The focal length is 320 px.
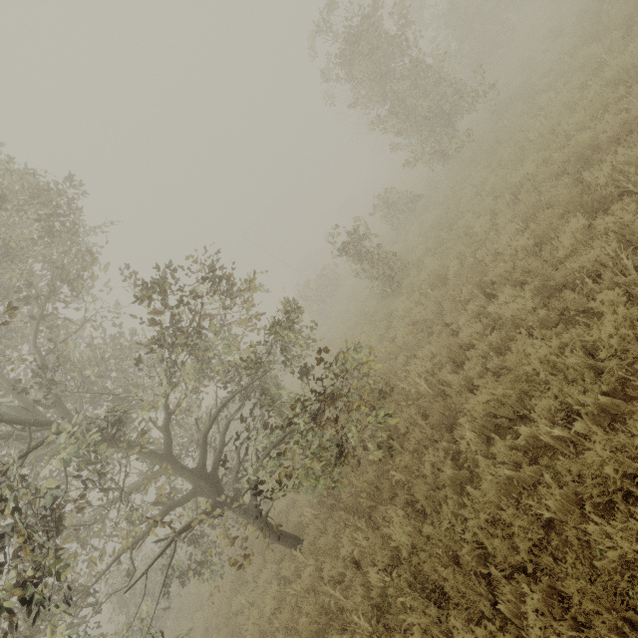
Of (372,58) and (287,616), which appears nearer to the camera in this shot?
(287,616)

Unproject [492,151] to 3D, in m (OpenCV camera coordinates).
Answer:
(5.61, -5.41, 10.28)

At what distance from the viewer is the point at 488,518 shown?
12.9 feet

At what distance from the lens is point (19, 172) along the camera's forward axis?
18.2 feet

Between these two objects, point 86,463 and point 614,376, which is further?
point 86,463

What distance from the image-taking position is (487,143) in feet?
36.0

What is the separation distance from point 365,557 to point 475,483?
2.38m

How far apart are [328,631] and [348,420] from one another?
10.5 ft

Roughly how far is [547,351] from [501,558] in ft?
8.10

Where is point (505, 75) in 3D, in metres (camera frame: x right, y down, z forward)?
(8.63, -11.25, 14.73)

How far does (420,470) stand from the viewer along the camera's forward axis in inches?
207

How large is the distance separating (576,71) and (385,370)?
31.2ft

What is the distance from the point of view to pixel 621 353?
3.81m

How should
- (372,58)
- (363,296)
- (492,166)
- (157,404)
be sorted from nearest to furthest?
(157,404)
(492,166)
(372,58)
(363,296)

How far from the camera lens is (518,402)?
446 centimetres

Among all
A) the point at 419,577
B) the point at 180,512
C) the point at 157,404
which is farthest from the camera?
the point at 157,404

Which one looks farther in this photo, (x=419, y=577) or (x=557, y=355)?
(x=557, y=355)

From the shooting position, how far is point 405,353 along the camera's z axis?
7566 mm

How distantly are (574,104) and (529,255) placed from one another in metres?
4.72

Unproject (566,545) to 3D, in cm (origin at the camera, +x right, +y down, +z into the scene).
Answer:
(252, 231, 324)

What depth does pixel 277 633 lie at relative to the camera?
6.13 metres

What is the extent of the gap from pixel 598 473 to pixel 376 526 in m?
3.58

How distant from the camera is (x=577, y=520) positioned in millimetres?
3279
